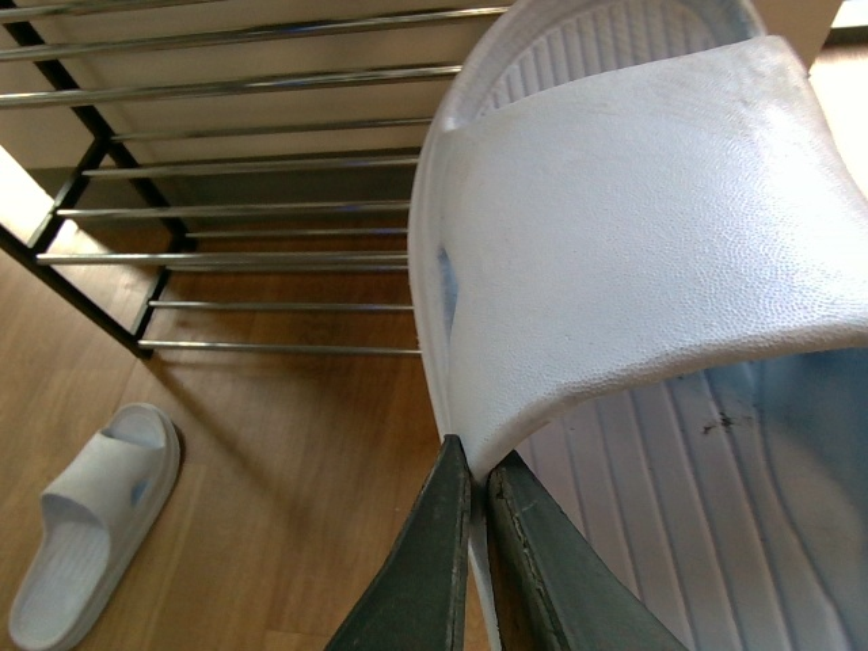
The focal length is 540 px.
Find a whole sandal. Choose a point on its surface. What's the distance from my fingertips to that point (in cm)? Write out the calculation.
Where the fingertips would meet: at (476, 453), depth ≈ 10.0 cm
Whole sandal: at (88, 521), depth ≈ 56.7 cm
Ahead = object depth − fingertip depth = 56.7 − 10.0 = 46.7 cm
Right of the fingertips ≈ -37.4 cm
Down from the fingertips ≈ 17.9 cm
Total distance = √(ahead² + right² + down²) = √(46.7² + (-37.4)² + 17.9²) = 62.5 cm
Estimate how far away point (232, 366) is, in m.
0.67
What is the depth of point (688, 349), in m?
0.07
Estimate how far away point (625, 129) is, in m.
0.10
